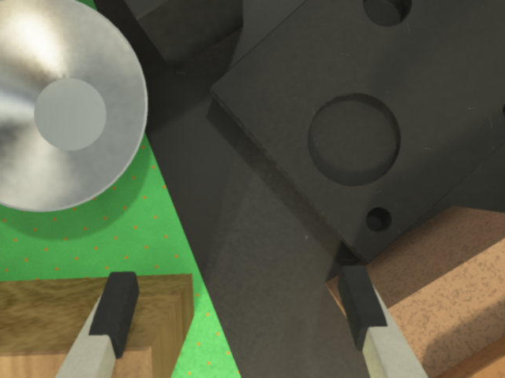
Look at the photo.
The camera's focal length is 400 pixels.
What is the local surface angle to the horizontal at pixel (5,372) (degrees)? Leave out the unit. 0
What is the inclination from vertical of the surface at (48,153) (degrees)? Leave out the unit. 46
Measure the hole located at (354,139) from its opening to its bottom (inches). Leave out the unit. 0.2
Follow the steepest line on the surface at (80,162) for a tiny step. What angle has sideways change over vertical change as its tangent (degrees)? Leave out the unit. 45
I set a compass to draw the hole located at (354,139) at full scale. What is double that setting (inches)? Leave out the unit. 1.7
